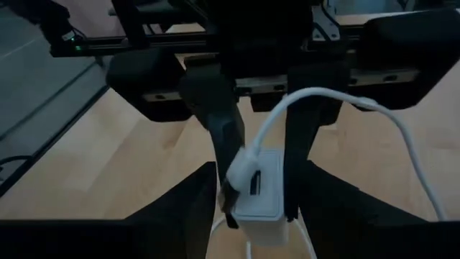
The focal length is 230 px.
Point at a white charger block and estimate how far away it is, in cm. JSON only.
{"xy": [257, 212], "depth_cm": 9.8}
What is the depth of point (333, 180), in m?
0.081
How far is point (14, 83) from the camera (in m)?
2.289
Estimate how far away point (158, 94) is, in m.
0.155
